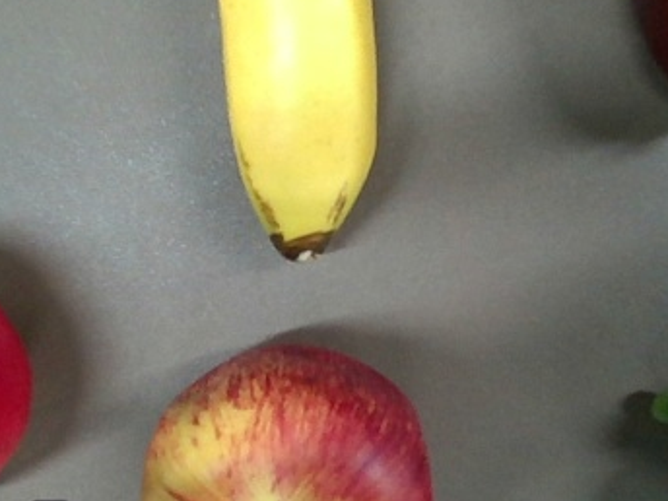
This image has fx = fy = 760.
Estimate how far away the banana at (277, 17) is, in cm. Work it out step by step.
Actual span: about 3.5 cm
Edges: (221, 27), (371, 3)
Span in pixels = sqrt((371 - 221)^2 + (27 - 3)^2) = 152 px
Depth = focal length * actual span / span in pixels = 760 * 3.5 / 152 = 17.5 cm
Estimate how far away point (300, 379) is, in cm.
16.3
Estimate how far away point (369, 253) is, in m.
0.21
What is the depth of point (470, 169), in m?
0.20
